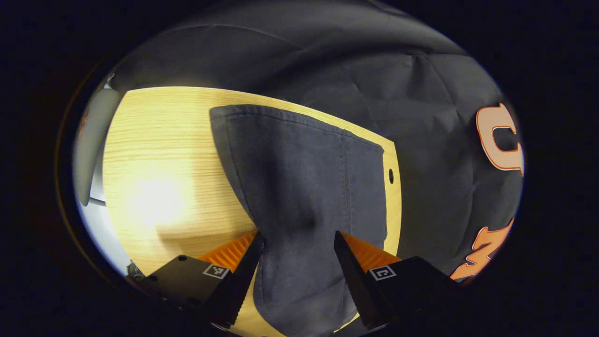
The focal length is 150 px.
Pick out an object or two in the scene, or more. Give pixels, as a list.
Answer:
- wooden table (168, 154)
- grey chair (89, 154)

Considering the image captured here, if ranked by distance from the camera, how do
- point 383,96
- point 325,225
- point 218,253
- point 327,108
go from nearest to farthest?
point 218,253
point 325,225
point 383,96
point 327,108

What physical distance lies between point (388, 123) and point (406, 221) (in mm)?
524

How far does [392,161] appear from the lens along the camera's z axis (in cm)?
53.4

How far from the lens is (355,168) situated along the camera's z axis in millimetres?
314

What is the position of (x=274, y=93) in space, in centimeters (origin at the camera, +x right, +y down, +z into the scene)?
(-12.3, -45.2, 65.3)

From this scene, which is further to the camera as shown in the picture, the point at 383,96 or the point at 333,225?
the point at 383,96

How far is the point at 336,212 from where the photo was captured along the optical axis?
10.04 inches

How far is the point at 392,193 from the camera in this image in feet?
1.591

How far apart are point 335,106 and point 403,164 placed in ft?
1.512

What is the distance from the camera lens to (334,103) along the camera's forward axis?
0.670m

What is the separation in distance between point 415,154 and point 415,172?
87 mm

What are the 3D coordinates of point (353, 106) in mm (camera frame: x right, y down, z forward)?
(270, -372, 645)

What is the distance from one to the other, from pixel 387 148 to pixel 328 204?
437mm

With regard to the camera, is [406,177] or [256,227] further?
[406,177]

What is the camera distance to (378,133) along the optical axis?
0.640 metres

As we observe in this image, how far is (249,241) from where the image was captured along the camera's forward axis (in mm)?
125

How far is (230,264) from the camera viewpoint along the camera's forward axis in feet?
0.260
